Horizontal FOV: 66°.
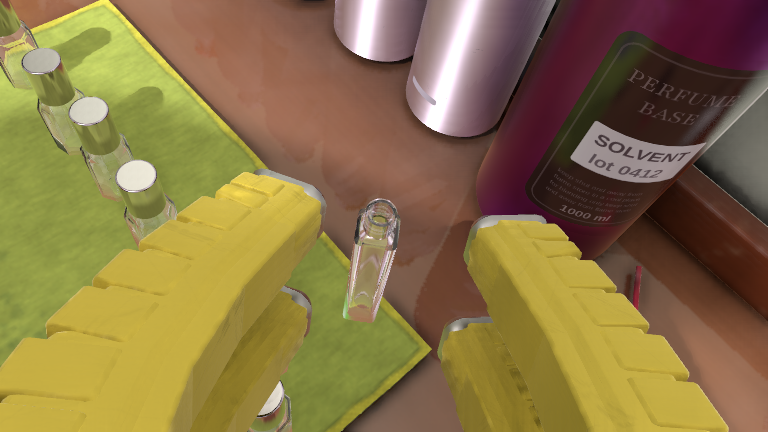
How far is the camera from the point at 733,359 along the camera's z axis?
313mm

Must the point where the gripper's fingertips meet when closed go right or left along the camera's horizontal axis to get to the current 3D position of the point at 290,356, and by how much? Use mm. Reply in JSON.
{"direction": "left", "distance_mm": 23}

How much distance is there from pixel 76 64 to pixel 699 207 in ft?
1.172

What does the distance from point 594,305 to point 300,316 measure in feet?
0.225

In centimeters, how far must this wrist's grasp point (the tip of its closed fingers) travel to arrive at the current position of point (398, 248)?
17.3

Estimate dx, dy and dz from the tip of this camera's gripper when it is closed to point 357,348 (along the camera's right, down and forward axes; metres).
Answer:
(-0.013, 0.046, 0.137)

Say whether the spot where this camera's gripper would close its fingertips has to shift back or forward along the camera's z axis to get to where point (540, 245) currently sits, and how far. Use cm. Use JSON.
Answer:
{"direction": "back", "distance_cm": 1.9}

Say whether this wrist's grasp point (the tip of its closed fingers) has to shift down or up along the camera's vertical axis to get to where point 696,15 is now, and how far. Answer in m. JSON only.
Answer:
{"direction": "up", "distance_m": 0.078}

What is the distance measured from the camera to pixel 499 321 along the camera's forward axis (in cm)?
12.1

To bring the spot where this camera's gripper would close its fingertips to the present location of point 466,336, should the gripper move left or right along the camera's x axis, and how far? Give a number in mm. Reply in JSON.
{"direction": "right", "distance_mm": 20}

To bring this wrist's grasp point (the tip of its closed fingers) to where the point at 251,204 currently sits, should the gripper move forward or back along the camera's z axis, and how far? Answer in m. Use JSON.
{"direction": "back", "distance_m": 0.024}

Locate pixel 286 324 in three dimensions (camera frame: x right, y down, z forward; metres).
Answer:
(-0.023, 0.025, 0.140)

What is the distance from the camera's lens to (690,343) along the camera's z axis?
0.315 m

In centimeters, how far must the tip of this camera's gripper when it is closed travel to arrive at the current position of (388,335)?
14.7

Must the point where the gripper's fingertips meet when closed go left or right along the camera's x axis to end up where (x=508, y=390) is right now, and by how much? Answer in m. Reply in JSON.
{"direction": "right", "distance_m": 0.027}

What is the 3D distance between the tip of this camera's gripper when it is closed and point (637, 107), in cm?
12.8

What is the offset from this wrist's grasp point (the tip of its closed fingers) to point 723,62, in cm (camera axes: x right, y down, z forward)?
(10.9, -6.6, 4.6)

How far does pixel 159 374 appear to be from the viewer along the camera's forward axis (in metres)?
0.080

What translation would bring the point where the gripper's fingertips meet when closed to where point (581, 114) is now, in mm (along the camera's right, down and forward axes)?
(77, -56, 88)
